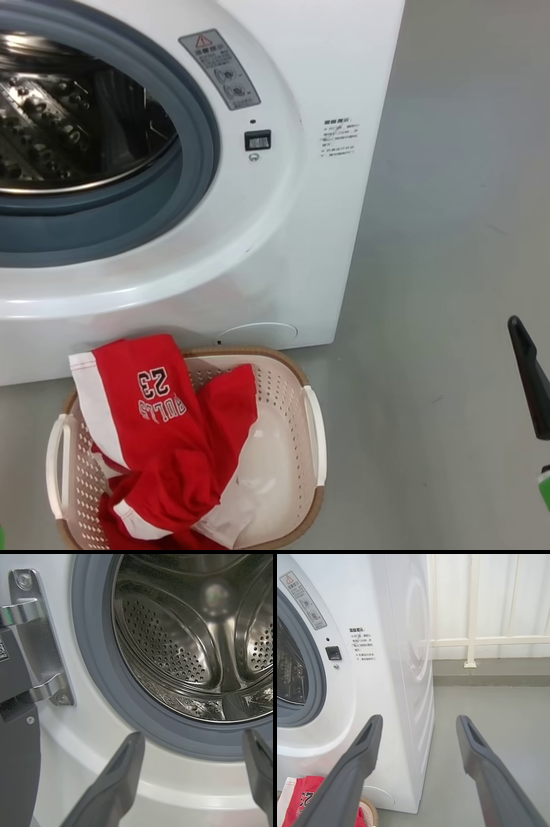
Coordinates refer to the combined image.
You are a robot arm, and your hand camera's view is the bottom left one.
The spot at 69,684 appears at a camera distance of 0.276 m.
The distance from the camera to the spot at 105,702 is 0.282 m.
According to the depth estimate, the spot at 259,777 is 0.072 m from the camera.
